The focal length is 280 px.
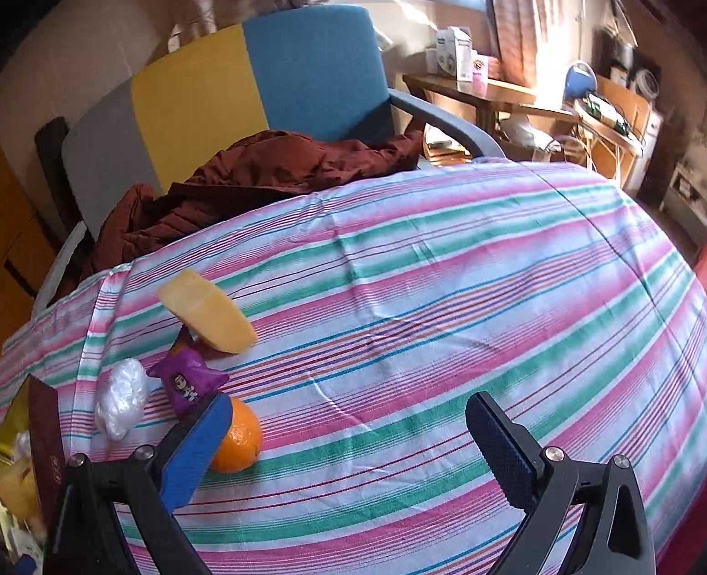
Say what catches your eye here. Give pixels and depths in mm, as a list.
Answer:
- striped cloth (441, 310): 214 mm
- cluttered wooden desk (509, 96): 650 mm
- purple packet (186, 383): 170 mm
- orange (238, 442): 134 mm
- white plastic wad (121, 401): 153 mm
- yellow sponge (208, 313): 174 mm

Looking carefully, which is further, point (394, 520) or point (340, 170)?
point (340, 170)

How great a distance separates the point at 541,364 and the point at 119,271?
53.1 centimetres

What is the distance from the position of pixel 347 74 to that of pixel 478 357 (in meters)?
0.831

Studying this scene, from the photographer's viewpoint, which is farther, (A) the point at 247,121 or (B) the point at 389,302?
(A) the point at 247,121

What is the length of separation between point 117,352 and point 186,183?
0.306m

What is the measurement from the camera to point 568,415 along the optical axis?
0.473ft

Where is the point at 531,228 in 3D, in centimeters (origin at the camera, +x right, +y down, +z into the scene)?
(20.2, -7.1, 26.9)

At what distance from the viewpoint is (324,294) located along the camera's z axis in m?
0.241

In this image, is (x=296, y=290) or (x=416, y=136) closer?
(x=296, y=290)

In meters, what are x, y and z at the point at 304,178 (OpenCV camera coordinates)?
(-0.079, -0.179, 0.429)

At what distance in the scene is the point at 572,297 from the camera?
0.208m

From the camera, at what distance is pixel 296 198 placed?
1.142 ft

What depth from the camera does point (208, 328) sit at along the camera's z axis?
0.585ft

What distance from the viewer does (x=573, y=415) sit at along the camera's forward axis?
143 millimetres

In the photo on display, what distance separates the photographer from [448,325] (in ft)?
0.678

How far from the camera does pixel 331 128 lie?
0.743m

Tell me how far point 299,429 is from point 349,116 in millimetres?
831
